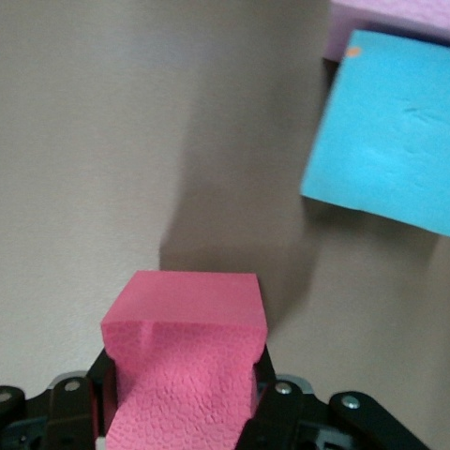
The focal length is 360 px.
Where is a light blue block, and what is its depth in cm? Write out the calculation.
Pixel: (410, 147)
Endpoints: (393, 218), (441, 46)
Size in pixels = sqrt((441 - 393)^2 + (218 - 46)^2) = 179 px
True size ≈ 5.7 cm
Depth = focal length * true size / size in pixels = 360 * 5.7 / 179 = 11.5 cm
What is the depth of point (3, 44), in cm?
18.2
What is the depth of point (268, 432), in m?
0.087
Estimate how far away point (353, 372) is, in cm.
20.4
